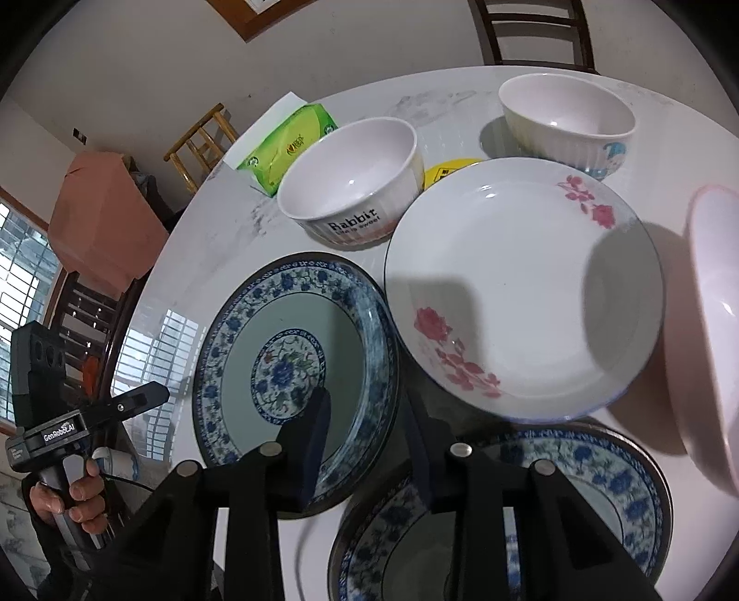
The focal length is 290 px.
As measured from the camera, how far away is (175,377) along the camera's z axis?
0.938 ft

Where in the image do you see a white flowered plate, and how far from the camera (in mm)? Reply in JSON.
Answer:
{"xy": [522, 286], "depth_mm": 157}

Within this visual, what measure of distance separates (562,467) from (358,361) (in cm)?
13.5

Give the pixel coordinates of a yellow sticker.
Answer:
[444, 173]

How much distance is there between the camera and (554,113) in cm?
16.1

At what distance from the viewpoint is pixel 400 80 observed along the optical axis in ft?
1.137

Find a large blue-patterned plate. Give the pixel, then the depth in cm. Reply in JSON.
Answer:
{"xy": [296, 370], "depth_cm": 19.9}

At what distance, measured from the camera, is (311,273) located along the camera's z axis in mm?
215

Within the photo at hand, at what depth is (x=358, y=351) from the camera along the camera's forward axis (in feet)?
0.589

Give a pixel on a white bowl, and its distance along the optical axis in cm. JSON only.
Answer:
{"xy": [568, 120], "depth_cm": 16.0}

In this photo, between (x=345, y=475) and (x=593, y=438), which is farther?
(x=345, y=475)

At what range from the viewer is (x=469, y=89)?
0.263m

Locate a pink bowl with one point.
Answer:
(711,323)

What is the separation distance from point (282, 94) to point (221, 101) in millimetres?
357

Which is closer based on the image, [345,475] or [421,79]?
[345,475]

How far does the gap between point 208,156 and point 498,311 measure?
154.5 centimetres

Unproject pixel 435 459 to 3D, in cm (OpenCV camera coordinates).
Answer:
(2.1, 4.2, 7.6)

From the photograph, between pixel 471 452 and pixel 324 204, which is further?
pixel 324 204

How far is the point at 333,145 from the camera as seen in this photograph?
0.214 meters

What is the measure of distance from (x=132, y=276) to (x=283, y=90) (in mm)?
1700

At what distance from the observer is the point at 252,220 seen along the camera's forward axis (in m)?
0.330

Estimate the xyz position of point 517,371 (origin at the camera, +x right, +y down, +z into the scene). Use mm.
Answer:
(85, 29, 141)
